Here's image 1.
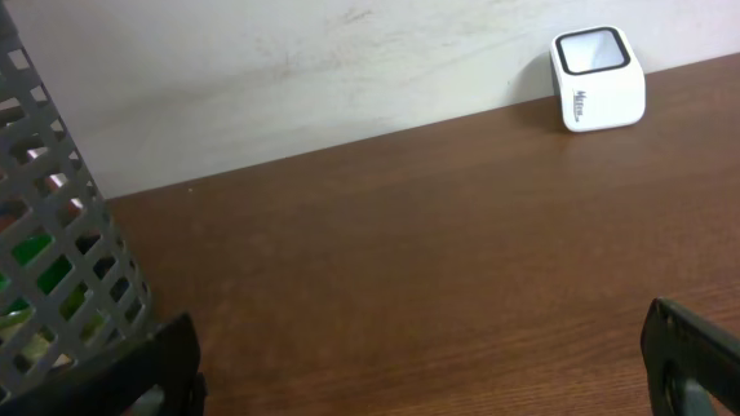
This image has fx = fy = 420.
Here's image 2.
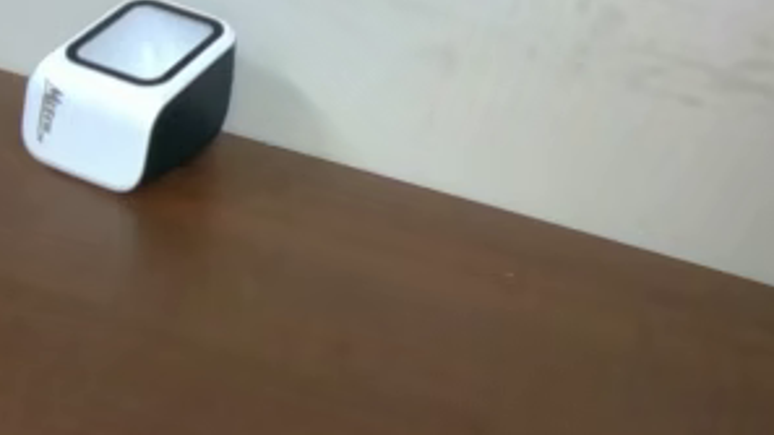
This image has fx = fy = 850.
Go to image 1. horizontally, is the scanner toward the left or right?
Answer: right
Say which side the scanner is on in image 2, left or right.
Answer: left
